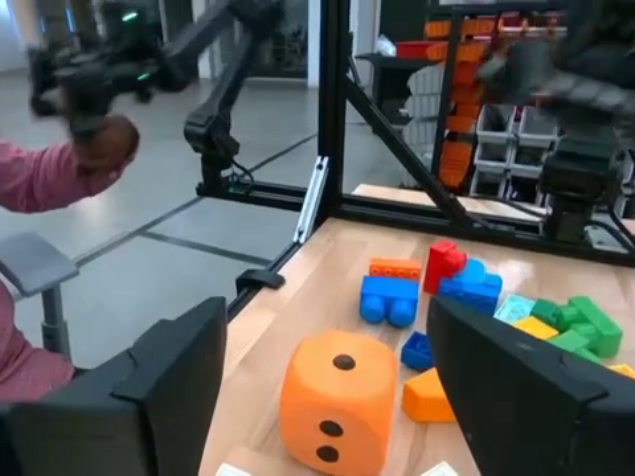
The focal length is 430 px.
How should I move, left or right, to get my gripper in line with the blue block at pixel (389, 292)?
right
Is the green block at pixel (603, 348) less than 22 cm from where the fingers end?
no
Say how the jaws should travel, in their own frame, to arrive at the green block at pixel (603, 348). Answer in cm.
right by 30 cm, down by 19 cm, forward by 25 cm
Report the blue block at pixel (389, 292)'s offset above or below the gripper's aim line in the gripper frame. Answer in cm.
down by 17 cm
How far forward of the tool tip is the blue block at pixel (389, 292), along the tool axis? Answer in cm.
34 cm
